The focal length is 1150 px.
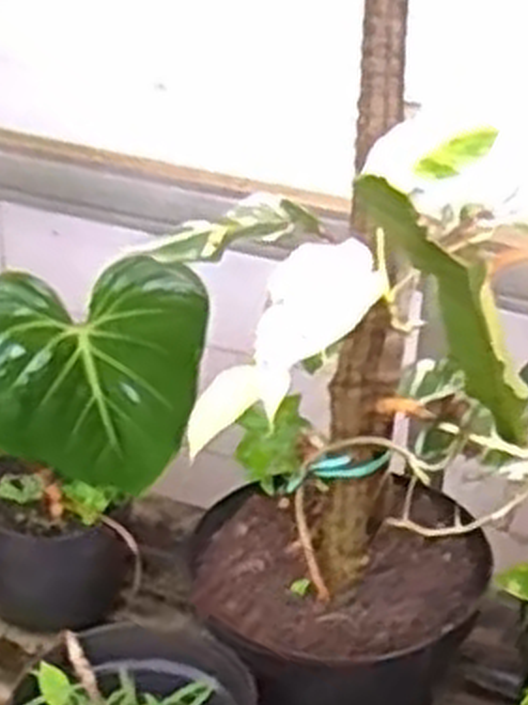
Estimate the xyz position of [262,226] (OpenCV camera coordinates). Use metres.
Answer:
(0.000, -0.105, 0.982)

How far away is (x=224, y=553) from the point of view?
3.519 feet

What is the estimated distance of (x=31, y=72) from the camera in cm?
177.8

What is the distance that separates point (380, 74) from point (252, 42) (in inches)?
30.55

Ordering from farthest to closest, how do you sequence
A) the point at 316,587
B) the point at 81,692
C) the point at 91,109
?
the point at 91,109, the point at 316,587, the point at 81,692

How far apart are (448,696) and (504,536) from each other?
72.3 centimetres

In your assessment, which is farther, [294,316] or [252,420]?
[252,420]

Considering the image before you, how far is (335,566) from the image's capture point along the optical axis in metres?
1.027

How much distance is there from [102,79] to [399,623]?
104.7cm

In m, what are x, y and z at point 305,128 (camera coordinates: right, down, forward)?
(0.061, -0.315, 1.659)

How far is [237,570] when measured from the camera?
106.0cm

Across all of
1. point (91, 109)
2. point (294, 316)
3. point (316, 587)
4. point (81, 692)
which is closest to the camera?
point (294, 316)

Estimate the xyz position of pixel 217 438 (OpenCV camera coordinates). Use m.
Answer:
(-0.043, 0.081, 1.076)

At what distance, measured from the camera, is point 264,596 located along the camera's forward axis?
1.026m

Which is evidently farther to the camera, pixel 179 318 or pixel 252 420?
pixel 252 420

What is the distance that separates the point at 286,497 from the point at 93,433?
0.216 metres

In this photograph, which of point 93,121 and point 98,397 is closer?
point 98,397

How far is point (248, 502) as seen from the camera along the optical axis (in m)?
1.105

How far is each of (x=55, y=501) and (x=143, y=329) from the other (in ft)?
0.987

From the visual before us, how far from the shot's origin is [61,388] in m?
0.959

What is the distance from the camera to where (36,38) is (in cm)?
175.0

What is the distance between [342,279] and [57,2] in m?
1.061

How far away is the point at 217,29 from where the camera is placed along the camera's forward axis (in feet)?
5.416
